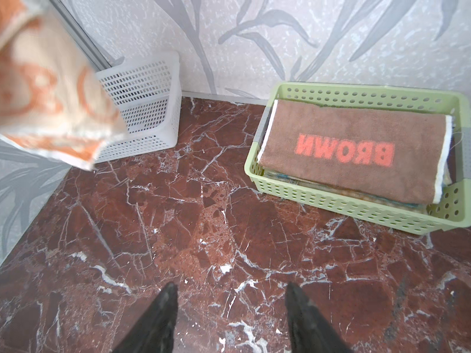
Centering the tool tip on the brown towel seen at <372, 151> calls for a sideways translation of 0.23 m to the right.
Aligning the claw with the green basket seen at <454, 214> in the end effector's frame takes 0.29 m to the right and 0.07 m down.
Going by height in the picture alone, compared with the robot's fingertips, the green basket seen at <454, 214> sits higher.
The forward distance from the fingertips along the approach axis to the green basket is 0.14 m.
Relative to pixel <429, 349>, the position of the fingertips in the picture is higher.
